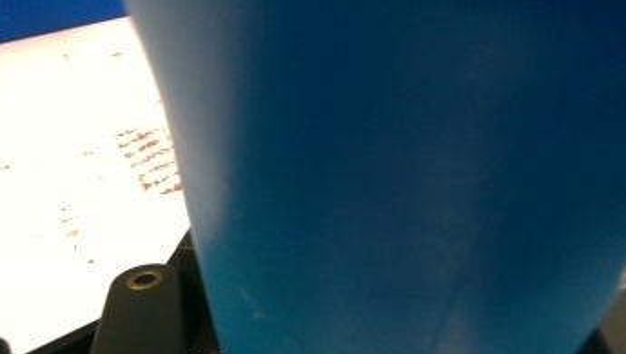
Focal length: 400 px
(1) Is pixel (151, 118) in excess of 0.4 metres from the lens?
Solution: Nope
(2) I need the depth offset of the white mat at (37, 206) relative to pixel (109, 325), please. Report lengths in m.
Solution: 0.142 metres
(3) What's the z-distance of pixel (97, 98) from the camera? Report lengths in m.
Solution: 0.284 metres
(4) Pixel (109, 325) to the white mat at (37, 206), how far? Report lengths in m.
Solution: 0.181 metres
(5) Estimate the distance between the camera and pixel (82, 118). Report lengths in m.
Solution: 0.266 metres
